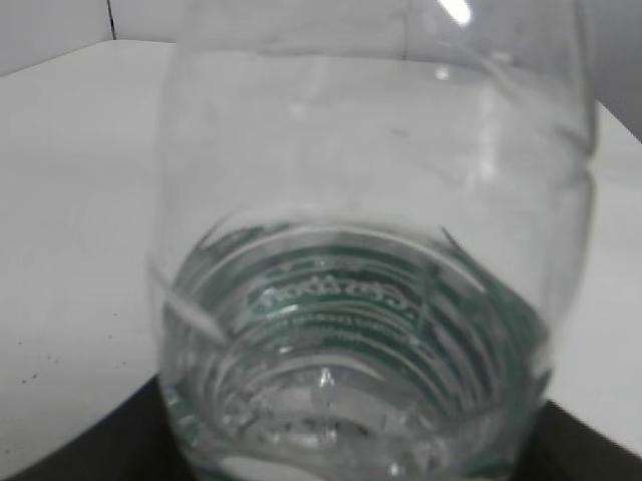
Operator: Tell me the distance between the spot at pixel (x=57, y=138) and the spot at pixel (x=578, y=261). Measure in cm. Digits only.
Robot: 35.3
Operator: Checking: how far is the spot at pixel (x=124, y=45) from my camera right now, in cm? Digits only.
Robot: 64.3
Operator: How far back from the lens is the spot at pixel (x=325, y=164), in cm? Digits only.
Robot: 34.1
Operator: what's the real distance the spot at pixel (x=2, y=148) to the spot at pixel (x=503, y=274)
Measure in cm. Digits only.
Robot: 33.6
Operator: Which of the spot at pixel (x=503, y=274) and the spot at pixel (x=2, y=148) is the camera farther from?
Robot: spot at pixel (x=2, y=148)
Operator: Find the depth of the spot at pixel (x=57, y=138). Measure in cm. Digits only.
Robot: 36.5
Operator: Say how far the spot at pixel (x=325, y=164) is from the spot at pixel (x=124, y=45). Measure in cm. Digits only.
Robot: 43.9
